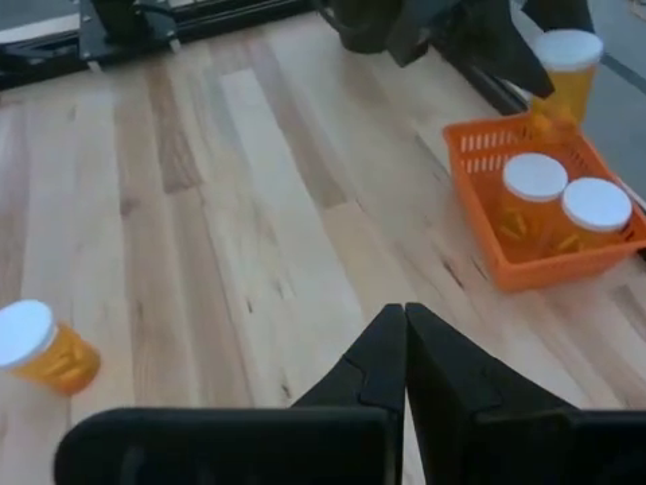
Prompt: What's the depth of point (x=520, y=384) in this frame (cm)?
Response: 6.3 centimetres, roughly.

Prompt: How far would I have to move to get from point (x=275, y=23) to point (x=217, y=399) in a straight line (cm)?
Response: The distance is about 52.8 centimetres.

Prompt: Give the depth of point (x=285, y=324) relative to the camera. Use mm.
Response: Around 341 millimetres.

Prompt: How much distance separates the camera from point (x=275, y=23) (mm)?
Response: Looks like 632 millimetres.

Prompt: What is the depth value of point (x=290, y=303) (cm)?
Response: The camera is 35.1 centimetres from point (x=290, y=303).

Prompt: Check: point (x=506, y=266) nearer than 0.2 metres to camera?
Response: No

